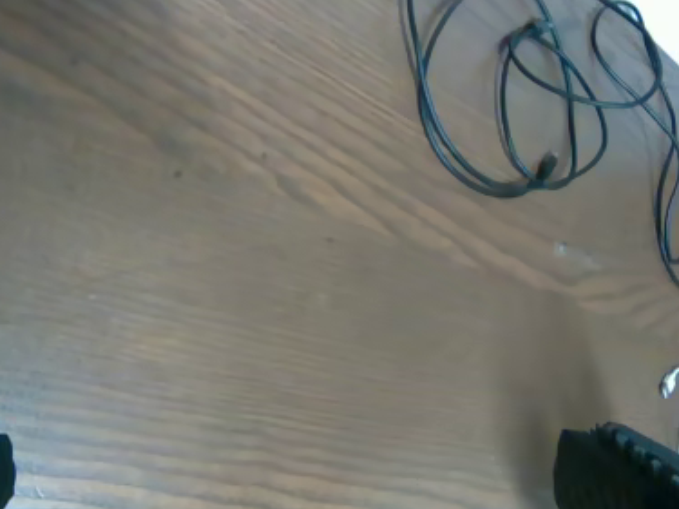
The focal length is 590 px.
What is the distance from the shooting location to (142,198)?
295 mm

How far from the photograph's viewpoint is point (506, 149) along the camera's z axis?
1.653 ft

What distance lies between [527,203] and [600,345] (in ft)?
0.558

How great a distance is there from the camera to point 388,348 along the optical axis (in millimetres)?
407

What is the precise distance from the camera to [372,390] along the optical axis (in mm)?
395

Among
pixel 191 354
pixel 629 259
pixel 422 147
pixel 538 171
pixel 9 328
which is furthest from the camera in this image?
pixel 629 259

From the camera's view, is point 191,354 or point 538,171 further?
point 538,171

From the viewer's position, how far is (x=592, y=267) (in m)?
0.588

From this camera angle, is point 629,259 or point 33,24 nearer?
point 33,24

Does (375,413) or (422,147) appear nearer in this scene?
(375,413)

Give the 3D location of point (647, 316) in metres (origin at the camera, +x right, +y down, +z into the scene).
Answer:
(0.324, 0.065, 0.658)

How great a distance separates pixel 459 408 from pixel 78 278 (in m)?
0.296

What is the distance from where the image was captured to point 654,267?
674mm

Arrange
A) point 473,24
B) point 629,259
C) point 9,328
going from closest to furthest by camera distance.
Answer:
point 9,328 < point 473,24 < point 629,259

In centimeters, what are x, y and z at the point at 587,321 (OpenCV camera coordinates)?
(23.0, 6.2, 57.7)

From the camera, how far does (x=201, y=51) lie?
32.0 centimetres

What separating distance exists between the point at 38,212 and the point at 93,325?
2.35 inches

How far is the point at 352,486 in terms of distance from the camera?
0.381 meters

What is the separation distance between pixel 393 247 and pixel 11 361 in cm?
25.0

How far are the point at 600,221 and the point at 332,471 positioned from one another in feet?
1.265

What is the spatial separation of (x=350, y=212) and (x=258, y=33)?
0.127 metres

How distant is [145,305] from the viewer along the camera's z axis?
29.5 centimetres

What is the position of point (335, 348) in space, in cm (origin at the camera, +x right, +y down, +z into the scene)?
(-0.3, 5.9, 37.7)
